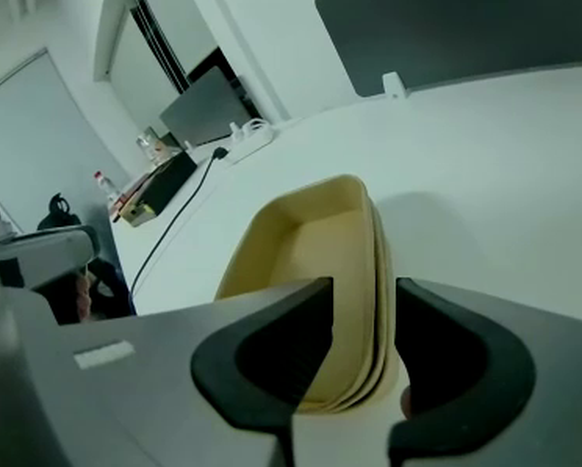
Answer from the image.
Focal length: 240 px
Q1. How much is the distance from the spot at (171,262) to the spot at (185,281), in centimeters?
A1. 9.6 cm

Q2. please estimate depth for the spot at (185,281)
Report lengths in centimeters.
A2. 39.7 cm

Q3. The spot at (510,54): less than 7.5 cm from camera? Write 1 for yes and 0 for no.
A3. 0

